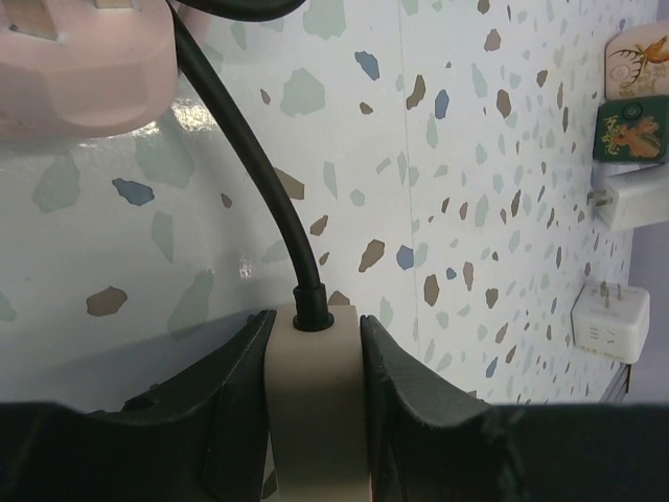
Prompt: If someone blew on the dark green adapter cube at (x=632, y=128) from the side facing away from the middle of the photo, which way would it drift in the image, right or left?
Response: Left.

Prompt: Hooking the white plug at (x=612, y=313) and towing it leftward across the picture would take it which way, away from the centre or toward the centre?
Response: Toward the centre.

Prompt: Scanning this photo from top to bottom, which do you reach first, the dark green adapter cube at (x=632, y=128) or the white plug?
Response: The dark green adapter cube.

